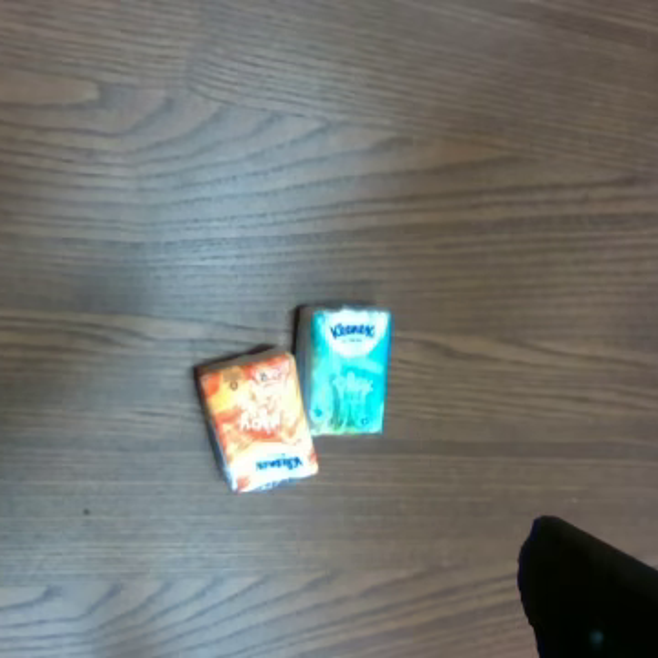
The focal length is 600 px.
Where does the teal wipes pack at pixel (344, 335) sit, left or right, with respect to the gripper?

right

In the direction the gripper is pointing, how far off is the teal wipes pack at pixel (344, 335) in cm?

23.0 cm

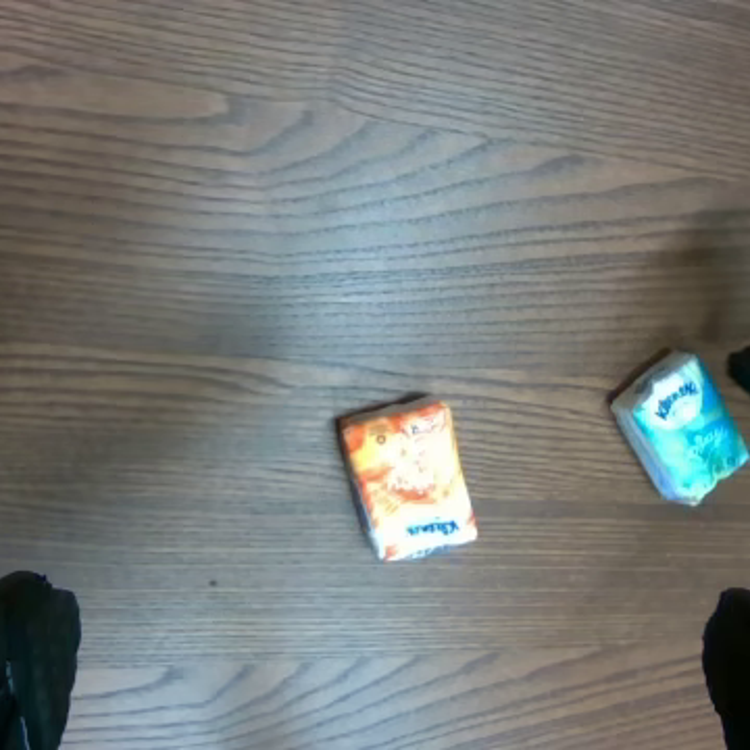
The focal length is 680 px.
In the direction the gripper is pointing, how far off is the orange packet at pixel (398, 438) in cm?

20.8 cm

